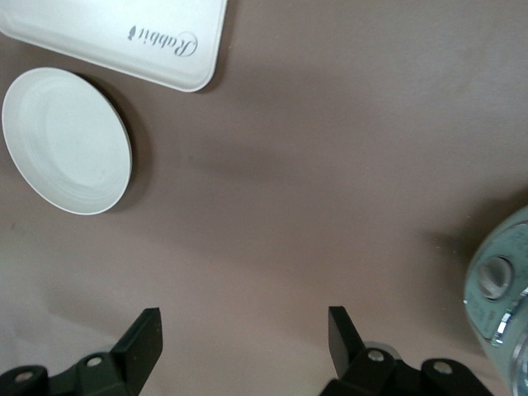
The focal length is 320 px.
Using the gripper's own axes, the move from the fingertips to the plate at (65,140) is 26.9cm to the left, 10.9cm up and 30.0cm forward.
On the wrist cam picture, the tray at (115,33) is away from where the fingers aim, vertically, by 23.0cm up.
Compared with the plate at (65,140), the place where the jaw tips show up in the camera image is lower.
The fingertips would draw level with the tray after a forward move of 24.1cm.
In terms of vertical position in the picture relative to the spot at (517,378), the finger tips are further up.
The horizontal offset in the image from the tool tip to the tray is 16.6cm to the left.
